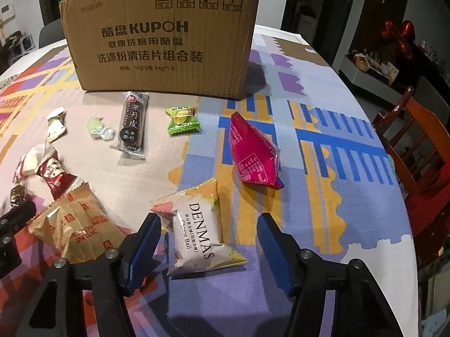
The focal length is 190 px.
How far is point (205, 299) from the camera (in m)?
0.10
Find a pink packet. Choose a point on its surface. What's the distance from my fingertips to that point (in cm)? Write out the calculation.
Where the fingertips would meet: at (210, 217), depth ≈ 12.9 cm
Pink packet: at (255, 156), depth ≈ 12.4 cm
Ahead = object depth - fingertip depth = 12.4 - 12.9 = -0.5 cm
Right of the fingertips ≈ 3.0 cm
Down from the fingertips ≈ -4.2 cm
Straight-line distance = √(ahead² + right² + down²) = √((-0.5)² + 3.0² + (-4.2)²) = 5.2 cm
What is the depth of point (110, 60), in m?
0.18
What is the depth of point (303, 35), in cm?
246.8
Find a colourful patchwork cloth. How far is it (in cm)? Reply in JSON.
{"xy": [341, 205], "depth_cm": 14.5}
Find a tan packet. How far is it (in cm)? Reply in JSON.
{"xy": [76, 225], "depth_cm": 9.1}
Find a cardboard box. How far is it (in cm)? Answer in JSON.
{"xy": [175, 30], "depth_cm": 15.3}
